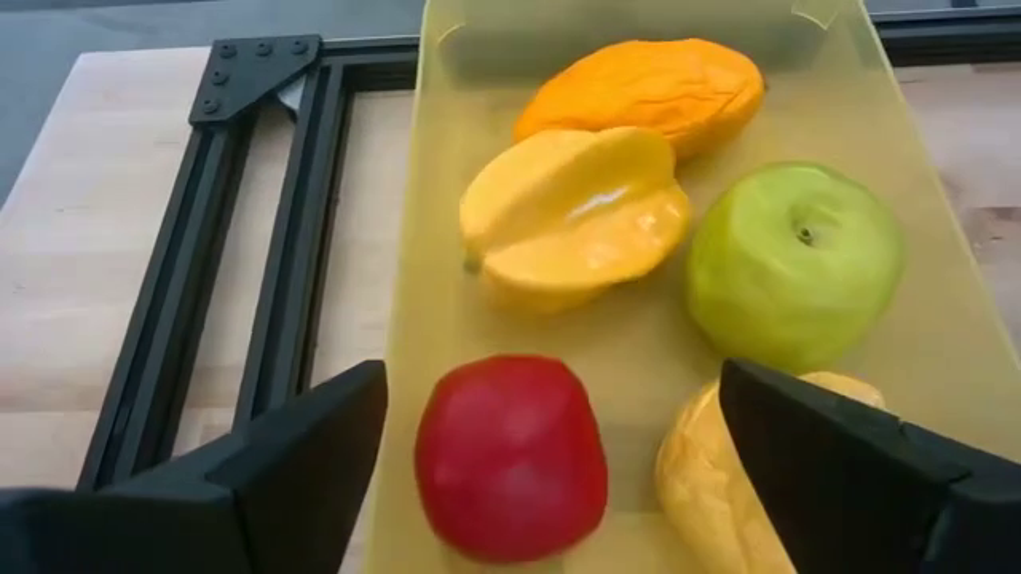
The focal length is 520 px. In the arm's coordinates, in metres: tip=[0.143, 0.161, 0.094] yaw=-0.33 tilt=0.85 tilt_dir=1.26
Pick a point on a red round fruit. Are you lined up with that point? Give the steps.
Red round fruit: pixel (511, 455)
Where the gripper would land if lowered straight down: (551, 439)
Offset right in the image ≈ -0.012 m
Offset up in the image ≈ -0.004 m
Image right, in the arm's axes = (cos(yaw), sin(yaw)) = (cos(-0.33), sin(-0.33)) = (0.946, -0.324)
Image up, in the arm's axes = (-sin(yaw), cos(yaw)) = (0.324, 0.946)
Move = offset right * image right + offset up * image up = -0.012 * (0.946, -0.324) + (-0.004) * (0.324, 0.946) = (-0.013, 0.000) m
Target = tip + move = (0.143, 0.161) + (-0.013, 0.000) = (0.130, 0.161) m
Length of the move = sqrt((-0.013)^2 + 0.000^2) = 0.013 m
Lined up (within 0.02 m)? 0.013 < 0.02, so yes
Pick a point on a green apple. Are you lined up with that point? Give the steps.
Green apple: pixel (793, 263)
Where the gripper would land if lowered straight down: (551, 439)
Offset right in the image ≈ 0.080 m
Offset up in the image ≈ 0.052 m
Image right, in the arm's axes = (cos(yaw), sin(yaw)) = (cos(-0.33), sin(-0.33)) = (0.946, -0.324)
Image up, in the arm's axes = (-sin(yaw), cos(yaw)) = (0.324, 0.946)
Move = offset right * image right + offset up * image up = 0.080 * (0.946, -0.324) + 0.052 * (0.324, 0.946) = (0.093, 0.023) m
Target = tip + move = (0.143, 0.161) + (0.093, 0.023) = (0.236, 0.184) m
Length of the move = sqrt(0.093^2 + 0.023^2) = 0.096 m
Lined up (within 0.02 m)? 0.096 >= 0.02, so no
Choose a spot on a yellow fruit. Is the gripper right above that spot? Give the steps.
Yellow fruit: pixel (718, 479)
Where the gripper would land if lowered straight down: (551, 439)
Offset right in the image ≈ 0.048 m
Offset up in the image ≈ -0.012 m
Image right, in the arm's axes = (cos(yaw), sin(yaw)) = (cos(-0.33), sin(-0.33)) = (0.946, -0.324)
Image up, in the arm's axes = (-sin(yaw), cos(yaw)) = (0.324, 0.946)
Move = offset right * image right + offset up * image up = 0.048 * (0.946, -0.324) + (-0.012) * (0.324, 0.946) = (0.042, -0.027) m
Target = tip + move = (0.143, 0.161) + (0.042, -0.027) = (0.185, 0.134) m
Length of the move = sqrt(0.042^2 + (-0.027)^2) = 0.050 m
Lined up (within 0.02 m)? 0.050 >= 0.02, so no
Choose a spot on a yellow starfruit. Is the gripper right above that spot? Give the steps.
Yellow starfruit: pixel (575, 216)
Where the gripper would land if lowered straight down: (551, 439)
Offset right in the image ≈ 0.012 m
Offset up in the image ≈ 0.085 m
Image right, in the arm's axes = (cos(yaw), sin(yaw)) = (cos(-0.33), sin(-0.33)) = (0.946, -0.324)
Image up, in the arm's axes = (-sin(yaw), cos(yaw)) = (0.324, 0.946)
Move = offset right * image right + offset up * image up = 0.012 * (0.946, -0.324) + 0.085 * (0.324, 0.946) = (0.039, 0.077) m
Target = tip + move = (0.143, 0.161) + (0.039, 0.077) = (0.182, 0.238) m
Length of the move = sqrt(0.039^2 + 0.077^2) = 0.086 m
Lined up (within 0.02 m)? 0.086 >= 0.02, so no
